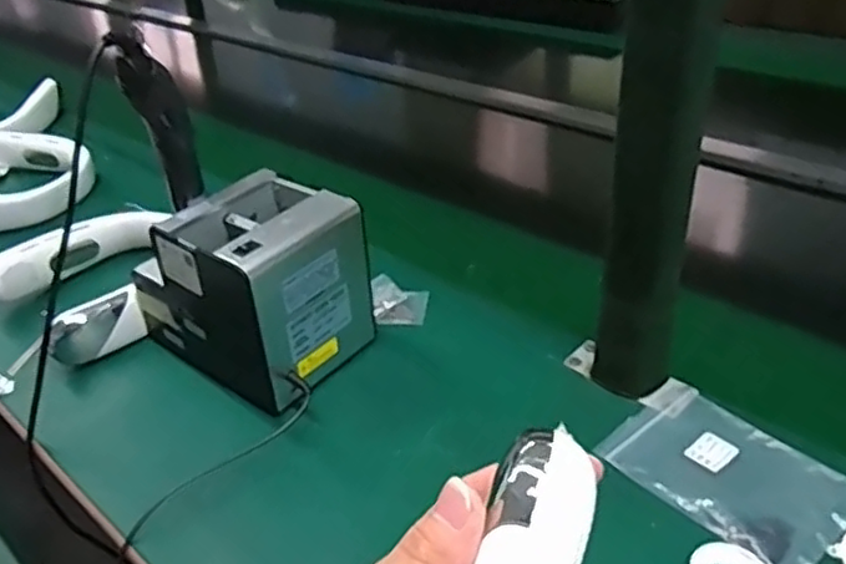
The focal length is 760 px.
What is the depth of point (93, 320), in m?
0.700
